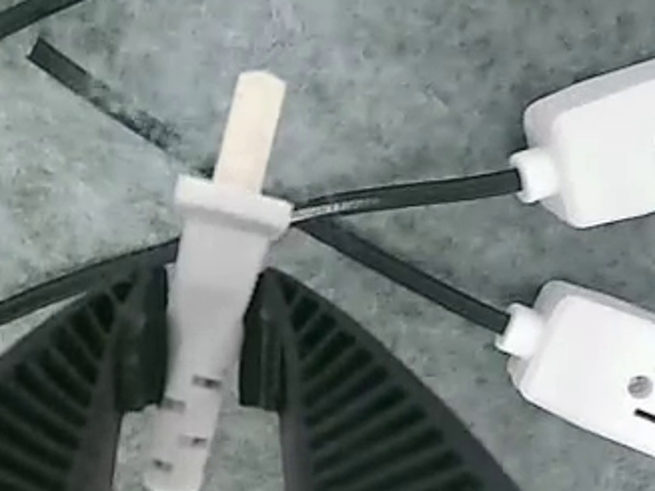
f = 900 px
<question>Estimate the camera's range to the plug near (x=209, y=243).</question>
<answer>~125 millimetres</answer>
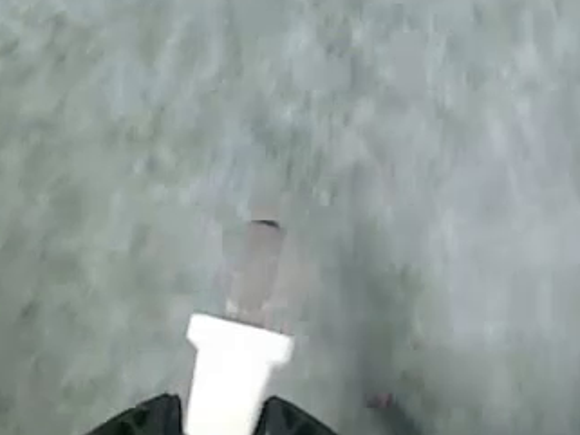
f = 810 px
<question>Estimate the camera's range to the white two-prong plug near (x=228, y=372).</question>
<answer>~118 millimetres</answer>
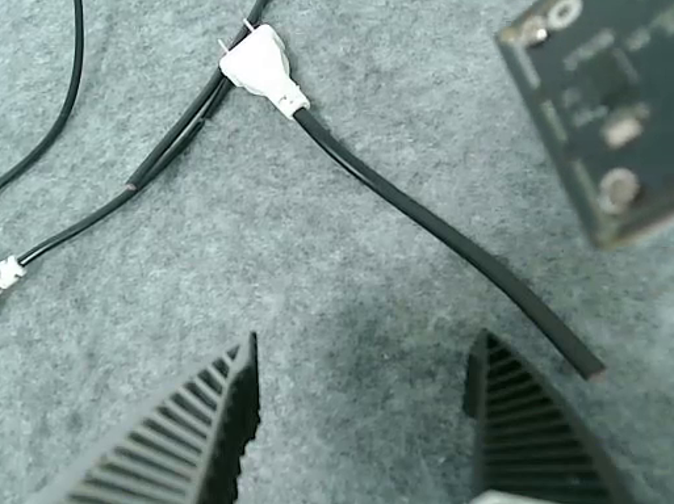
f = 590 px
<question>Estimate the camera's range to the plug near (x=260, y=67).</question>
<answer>~185 millimetres</answer>
